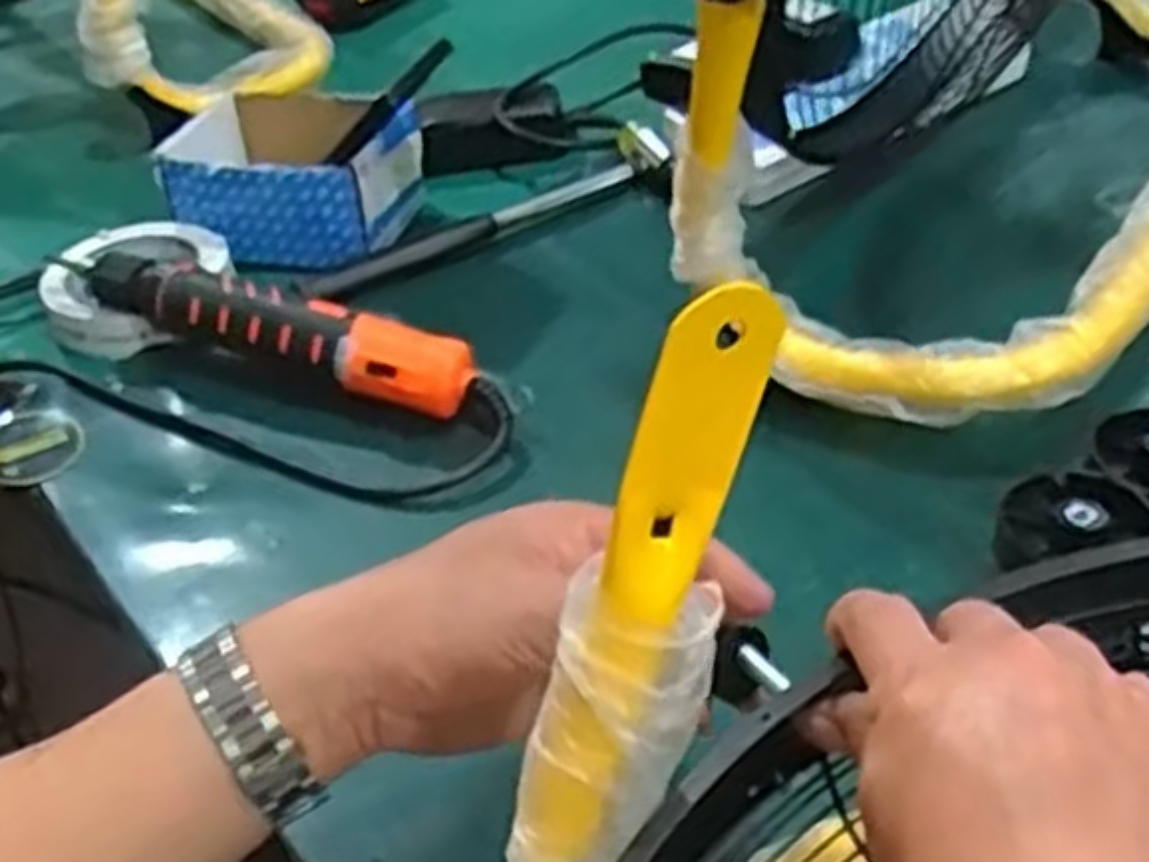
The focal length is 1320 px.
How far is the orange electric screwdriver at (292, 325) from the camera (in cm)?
72.3
